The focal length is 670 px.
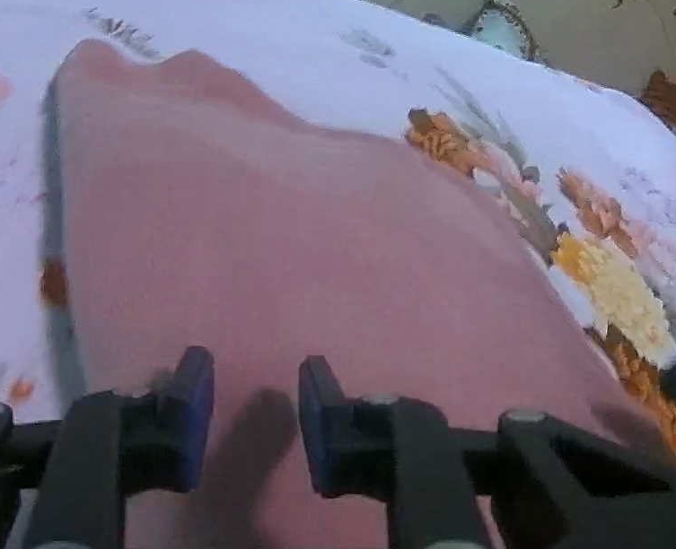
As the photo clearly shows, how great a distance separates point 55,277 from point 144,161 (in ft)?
0.195

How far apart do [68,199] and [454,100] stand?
1.365 ft

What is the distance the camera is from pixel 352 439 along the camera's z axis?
110mm

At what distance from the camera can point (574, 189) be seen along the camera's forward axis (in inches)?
22.83

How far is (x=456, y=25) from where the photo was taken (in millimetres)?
1671

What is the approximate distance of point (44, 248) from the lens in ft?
0.756

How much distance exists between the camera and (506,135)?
1.911 feet

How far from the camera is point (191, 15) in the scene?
1.446ft

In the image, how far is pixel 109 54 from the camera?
1.035ft

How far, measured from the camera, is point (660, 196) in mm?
712

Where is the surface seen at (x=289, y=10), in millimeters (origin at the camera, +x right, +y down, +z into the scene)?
(-38, -222, 533)

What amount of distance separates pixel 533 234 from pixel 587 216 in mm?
110

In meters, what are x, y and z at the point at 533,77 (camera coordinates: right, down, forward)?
(0.244, -0.235, 0.772)

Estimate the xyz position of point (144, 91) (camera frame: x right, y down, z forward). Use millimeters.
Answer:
(-89, -85, 295)

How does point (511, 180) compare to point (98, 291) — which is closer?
point (98, 291)

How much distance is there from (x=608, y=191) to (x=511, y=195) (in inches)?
7.30

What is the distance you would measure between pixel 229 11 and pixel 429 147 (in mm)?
183

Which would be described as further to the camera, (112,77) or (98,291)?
(112,77)

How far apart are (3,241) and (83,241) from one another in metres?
0.037

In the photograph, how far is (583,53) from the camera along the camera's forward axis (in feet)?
6.155

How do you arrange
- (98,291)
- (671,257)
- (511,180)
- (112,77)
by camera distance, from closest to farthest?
(98,291) < (112,77) < (511,180) < (671,257)

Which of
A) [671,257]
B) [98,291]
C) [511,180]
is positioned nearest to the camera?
[98,291]
